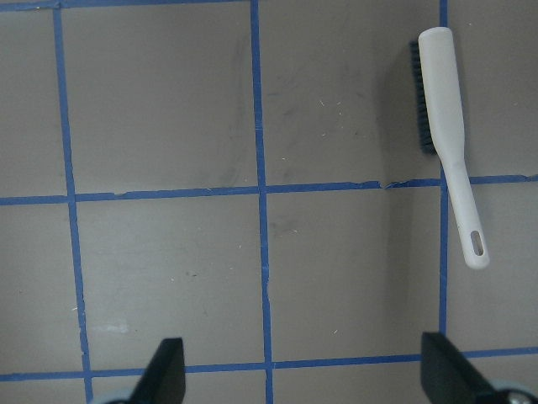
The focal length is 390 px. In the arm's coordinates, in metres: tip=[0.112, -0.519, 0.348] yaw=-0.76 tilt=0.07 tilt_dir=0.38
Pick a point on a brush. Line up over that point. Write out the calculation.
Brush: at (445, 135)
Spot straight below the gripper: (274, 237)
Error right in the image ≈ 0.198 m
Error up in the image ≈ 0.119 m
Image right, in the arm's axes = (cos(yaw), sin(yaw)) = (cos(-0.76), sin(-0.76)) = (0.725, -0.689)
Image up, in the arm's axes = (-sin(yaw), cos(yaw)) = (0.689, 0.725)
Move = error right · image right + error up · image up = 0.198 · (0.725, -0.689) + 0.119 · (0.689, 0.725) = (0.226, -0.050) m
New position = tip + move = (0.112, -0.519) + (0.226, -0.050) = (0.338, -0.569) m
Length of the move = √(0.226² + (-0.050)²) = 0.231 m
Lined up before the move (within 0.02 m)? 0.231 ≥ 0.02, so no
